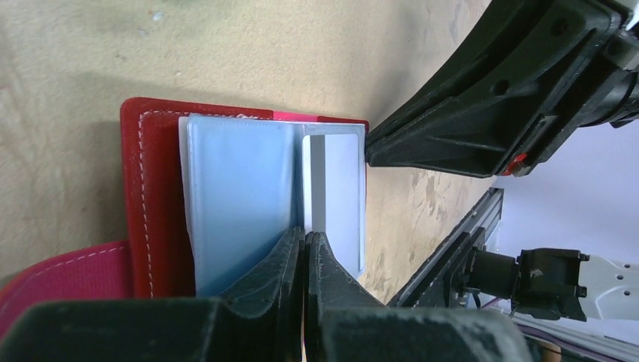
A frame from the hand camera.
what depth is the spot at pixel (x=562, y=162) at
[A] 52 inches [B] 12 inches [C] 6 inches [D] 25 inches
[D]

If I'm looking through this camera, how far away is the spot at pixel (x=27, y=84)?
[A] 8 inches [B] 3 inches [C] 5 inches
[B]

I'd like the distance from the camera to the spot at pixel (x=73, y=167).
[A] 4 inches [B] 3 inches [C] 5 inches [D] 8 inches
[A]

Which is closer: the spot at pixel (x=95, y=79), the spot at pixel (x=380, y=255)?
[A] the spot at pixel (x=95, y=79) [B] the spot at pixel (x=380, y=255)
[A]

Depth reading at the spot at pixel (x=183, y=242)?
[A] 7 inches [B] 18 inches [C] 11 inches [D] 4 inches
[D]

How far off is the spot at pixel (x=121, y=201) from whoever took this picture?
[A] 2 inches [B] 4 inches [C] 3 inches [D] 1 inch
[B]

